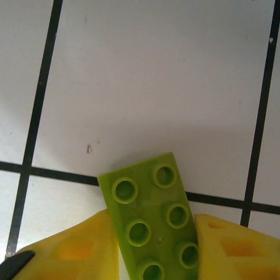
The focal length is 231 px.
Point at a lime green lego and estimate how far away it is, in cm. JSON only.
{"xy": [150, 216], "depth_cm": 8.3}
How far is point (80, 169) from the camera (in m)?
0.10
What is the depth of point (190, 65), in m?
0.10
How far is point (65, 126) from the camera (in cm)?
10.0
